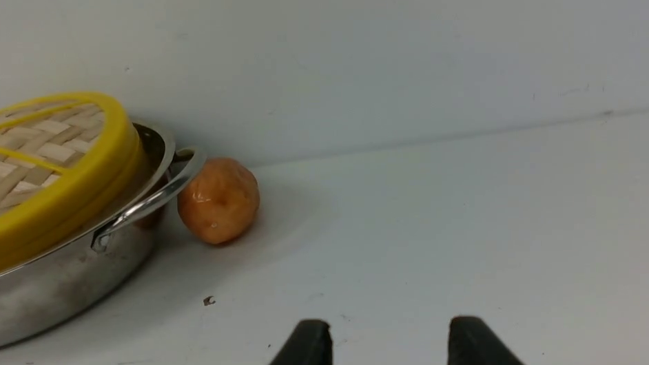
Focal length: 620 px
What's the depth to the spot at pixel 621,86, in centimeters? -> 54.8 centimeters
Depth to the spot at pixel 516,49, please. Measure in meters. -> 0.537 meters
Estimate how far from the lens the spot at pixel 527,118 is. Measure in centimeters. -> 57.1 centimeters
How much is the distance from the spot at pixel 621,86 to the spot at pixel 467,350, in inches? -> 20.6 inches
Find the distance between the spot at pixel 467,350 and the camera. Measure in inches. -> 3.8 inches
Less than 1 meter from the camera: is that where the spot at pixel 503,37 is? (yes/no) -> Yes
